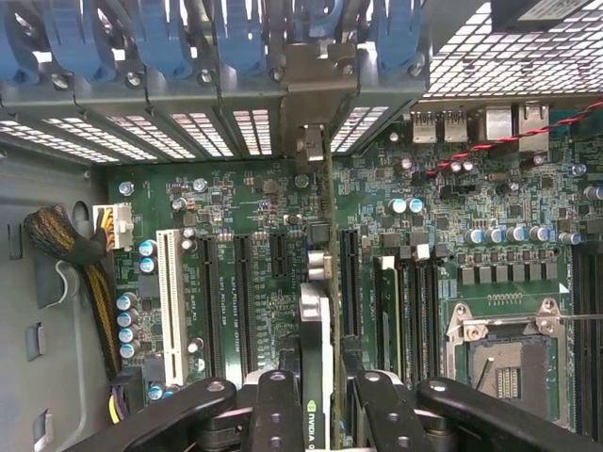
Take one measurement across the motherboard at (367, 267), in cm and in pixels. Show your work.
Actual span: about 28.2 cm
Endpoints: (114, 255), (582, 278)
Apparent span = sqrt((582 - 114)^2 + (278 - 255)^2) = 469 px
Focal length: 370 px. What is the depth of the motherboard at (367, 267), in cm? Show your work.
Distance from the camera = focal length * actual span / apparent span = 370 * 28.2 / 469 = 22.2 cm
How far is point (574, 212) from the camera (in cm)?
22.7
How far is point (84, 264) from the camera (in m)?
0.156
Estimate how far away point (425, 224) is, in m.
0.222
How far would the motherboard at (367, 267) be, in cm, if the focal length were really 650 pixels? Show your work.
Distance from the camera = focal length * actual span / apparent span = 650 * 28.2 / 469 = 39.1 cm
